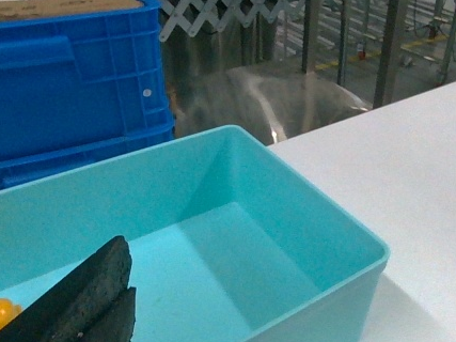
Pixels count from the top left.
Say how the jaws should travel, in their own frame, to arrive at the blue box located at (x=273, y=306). 0.2 inches to the left, 9.7 inches down and 7.1 inches forward.
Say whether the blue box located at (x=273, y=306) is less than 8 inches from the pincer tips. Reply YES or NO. NO.
